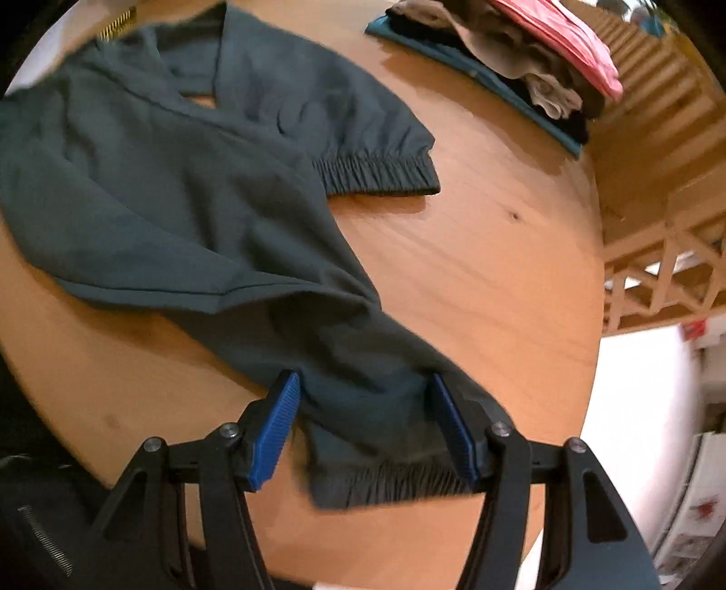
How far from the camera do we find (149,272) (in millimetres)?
108

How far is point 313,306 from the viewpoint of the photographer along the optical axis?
4.88 inches

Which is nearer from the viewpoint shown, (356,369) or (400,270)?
(356,369)

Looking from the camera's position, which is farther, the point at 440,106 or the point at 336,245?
the point at 440,106

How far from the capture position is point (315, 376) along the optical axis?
132 mm

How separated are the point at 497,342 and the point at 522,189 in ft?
0.504

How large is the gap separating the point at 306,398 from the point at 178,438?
89 millimetres

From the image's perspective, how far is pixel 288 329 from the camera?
5.14 inches

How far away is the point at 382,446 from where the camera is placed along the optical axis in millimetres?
130

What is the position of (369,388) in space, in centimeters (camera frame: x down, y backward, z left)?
(4.2, -13.1, -0.3)

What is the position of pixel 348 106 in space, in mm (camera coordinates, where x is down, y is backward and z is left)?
(-142, -166, 11)

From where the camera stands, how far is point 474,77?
0.233 m

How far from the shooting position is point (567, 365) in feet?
0.634

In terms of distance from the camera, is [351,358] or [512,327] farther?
[512,327]

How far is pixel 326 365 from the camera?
0.432 ft

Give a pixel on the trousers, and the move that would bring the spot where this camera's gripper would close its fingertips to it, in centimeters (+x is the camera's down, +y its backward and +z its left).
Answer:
[173,195], offset (-10.3, -0.6, 12.0)

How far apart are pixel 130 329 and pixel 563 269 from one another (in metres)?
0.349

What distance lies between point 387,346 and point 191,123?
196 millimetres

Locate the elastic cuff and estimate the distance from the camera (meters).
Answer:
(390,480), 0.136 meters
